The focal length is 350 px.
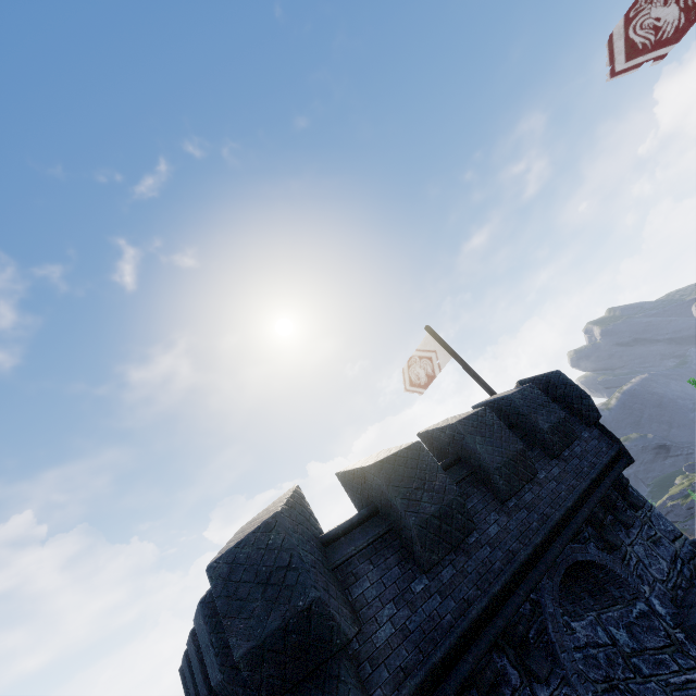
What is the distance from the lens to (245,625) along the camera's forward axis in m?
4.53

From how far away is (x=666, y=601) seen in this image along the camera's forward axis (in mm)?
7191

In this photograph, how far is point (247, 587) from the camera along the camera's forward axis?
4707 millimetres

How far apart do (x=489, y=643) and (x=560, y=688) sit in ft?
5.20

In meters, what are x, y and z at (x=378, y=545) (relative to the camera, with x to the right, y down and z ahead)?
(0.51, 3.24, 5.71)

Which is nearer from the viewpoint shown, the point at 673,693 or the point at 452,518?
the point at 452,518

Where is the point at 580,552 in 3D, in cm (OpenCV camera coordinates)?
(499, 441, 748)

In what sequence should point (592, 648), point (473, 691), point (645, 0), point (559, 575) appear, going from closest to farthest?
point (473, 691) → point (559, 575) → point (645, 0) → point (592, 648)

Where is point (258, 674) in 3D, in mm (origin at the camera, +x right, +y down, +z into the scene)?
(-1128, 4108, 4375)

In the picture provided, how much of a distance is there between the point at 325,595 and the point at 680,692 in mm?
8385

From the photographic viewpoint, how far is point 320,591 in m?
4.48

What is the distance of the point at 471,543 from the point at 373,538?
1981mm

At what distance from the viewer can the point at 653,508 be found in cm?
949

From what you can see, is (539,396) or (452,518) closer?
(452,518)

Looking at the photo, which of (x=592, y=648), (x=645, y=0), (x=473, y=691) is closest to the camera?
(x=473, y=691)

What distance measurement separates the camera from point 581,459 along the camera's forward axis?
30.1 ft

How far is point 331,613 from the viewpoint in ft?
14.4

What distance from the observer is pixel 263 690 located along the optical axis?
14.3 ft

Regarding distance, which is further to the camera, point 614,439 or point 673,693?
point 614,439

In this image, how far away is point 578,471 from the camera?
28.8ft

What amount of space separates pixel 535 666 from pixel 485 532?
1923 mm

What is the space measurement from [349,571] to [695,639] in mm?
7266

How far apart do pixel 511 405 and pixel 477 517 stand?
3581mm
